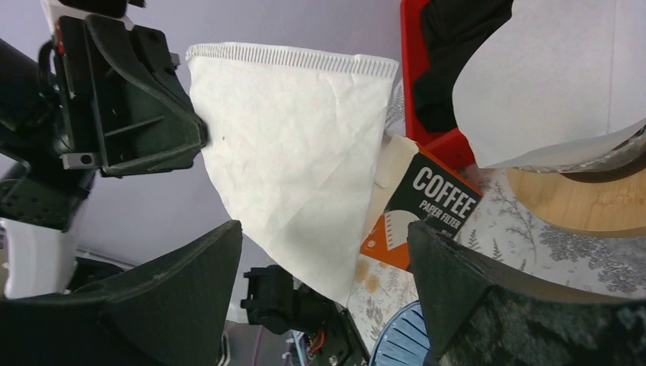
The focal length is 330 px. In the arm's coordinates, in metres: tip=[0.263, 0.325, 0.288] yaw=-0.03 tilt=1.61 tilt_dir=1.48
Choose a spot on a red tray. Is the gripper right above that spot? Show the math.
Red tray: pixel (447, 145)
Where the gripper would land: (324, 227)
Gap right in the picture ~ -0.014 m (as if seen from straight overhead; perspective puts the point's pixel right of the landing spot)
Gap up in the picture ~ 0.229 m
Picture right, in the arm's axes = (cos(yaw), sin(yaw)) = (cos(-0.03), sin(-0.03)) = (1.000, -0.030)
Picture up, in the arm's axes = (-sin(yaw), cos(yaw)) = (0.030, 1.000)
Move = gap right * picture right + gap up * picture up = -0.014 * (1.000, -0.030) + 0.229 * (0.030, 1.000) = (-0.007, 0.229) m
New position = tip + move = (0.263, 0.325) + (-0.007, 0.229) = (0.256, 0.554) m
Distance to move = sqrt((-0.007)**2 + 0.229**2) = 0.229 m
Lined up (within 0.02 m)? 0.229 >= 0.02, so no
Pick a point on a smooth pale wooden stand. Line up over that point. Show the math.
Smooth pale wooden stand: pixel (590, 209)
Where the gripper would land: (324, 227)
Gap right in the picture ~ 0.075 m
Gap up in the picture ~ 0.030 m
Picture right, in the arm's axes = (cos(yaw), sin(yaw)) = (cos(-0.03), sin(-0.03)) = (1.000, -0.030)
Picture up, in the arm's axes = (-sin(yaw), cos(yaw)) = (0.030, 1.000)
Move = gap right * picture right + gap up * picture up = 0.075 * (1.000, -0.030) + 0.030 * (0.030, 1.000) = (0.076, 0.028) m
New position = tip + move = (0.263, 0.325) + (0.076, 0.028) = (0.339, 0.353) m
Distance to move = sqrt(0.076**2 + 0.028**2) = 0.081 m
Lined up to begin with (within 0.02 m)? 0.081 >= 0.02, so no
